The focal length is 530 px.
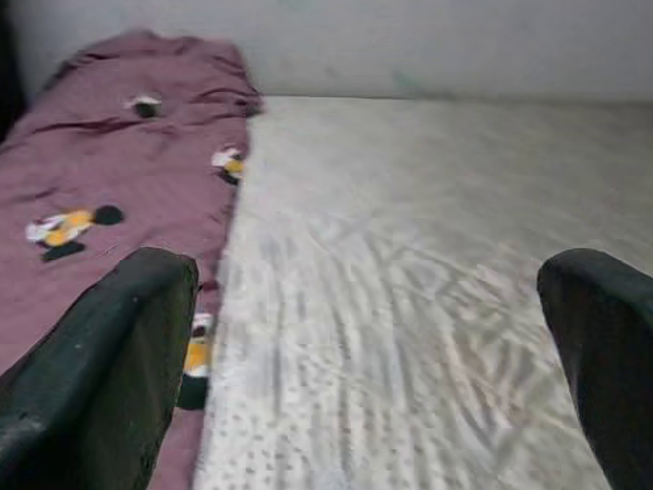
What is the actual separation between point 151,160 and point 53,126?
22.1 cm

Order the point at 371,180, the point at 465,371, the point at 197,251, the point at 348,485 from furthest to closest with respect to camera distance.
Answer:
1. the point at 371,180
2. the point at 197,251
3. the point at 465,371
4. the point at 348,485

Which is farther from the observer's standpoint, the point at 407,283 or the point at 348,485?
the point at 407,283

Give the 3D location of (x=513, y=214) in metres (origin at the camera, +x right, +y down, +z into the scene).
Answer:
(0.315, -0.051, 0.901)

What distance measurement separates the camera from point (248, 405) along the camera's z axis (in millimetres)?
544

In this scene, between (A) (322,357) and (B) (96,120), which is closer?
(A) (322,357)

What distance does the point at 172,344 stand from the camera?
0.089 metres

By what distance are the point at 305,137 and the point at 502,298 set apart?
0.590m

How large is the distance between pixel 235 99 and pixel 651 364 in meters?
1.180

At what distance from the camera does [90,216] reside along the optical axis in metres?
0.797

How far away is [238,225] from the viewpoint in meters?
0.829

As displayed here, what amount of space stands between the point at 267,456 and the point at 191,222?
1.321ft

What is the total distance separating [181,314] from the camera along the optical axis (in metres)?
0.093

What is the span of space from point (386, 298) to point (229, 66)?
0.789 metres

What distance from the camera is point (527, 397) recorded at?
57.0 cm

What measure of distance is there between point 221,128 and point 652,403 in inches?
42.21

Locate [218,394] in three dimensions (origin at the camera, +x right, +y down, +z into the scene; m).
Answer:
(-0.111, 0.154, 0.553)

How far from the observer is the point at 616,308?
0.078 m

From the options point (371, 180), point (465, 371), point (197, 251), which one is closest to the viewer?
point (465, 371)

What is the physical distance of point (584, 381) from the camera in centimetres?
9.0

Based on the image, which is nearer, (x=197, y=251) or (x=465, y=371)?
(x=465, y=371)

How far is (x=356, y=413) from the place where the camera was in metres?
0.542

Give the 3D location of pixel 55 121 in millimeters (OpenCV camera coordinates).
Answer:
(-514, -234, 1012)
